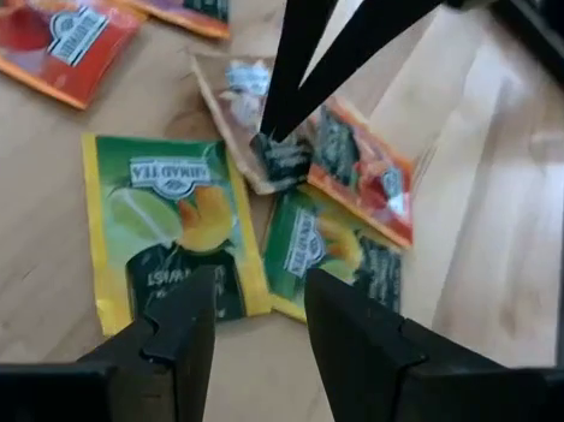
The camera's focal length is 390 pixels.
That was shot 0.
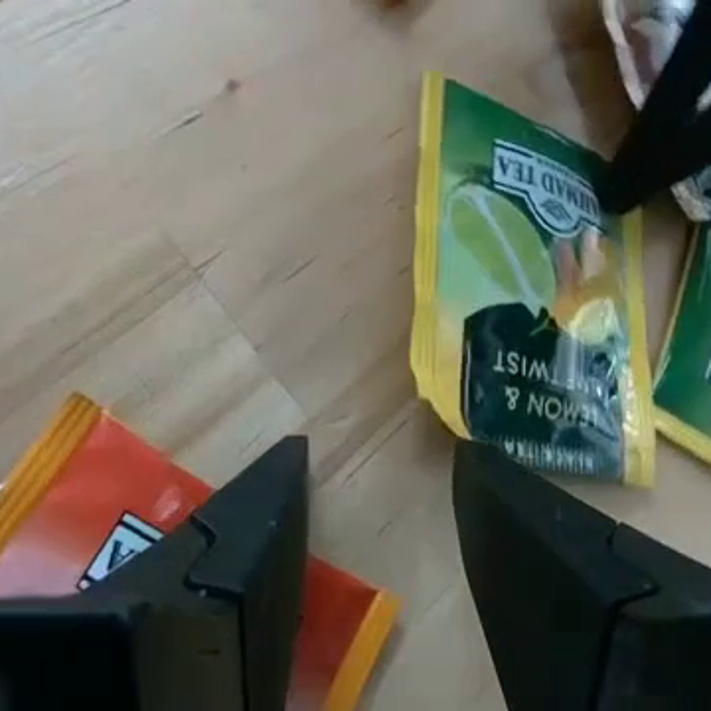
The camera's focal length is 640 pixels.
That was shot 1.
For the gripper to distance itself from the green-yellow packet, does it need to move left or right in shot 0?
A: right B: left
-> A: right
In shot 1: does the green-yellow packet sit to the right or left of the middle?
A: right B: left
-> A: right
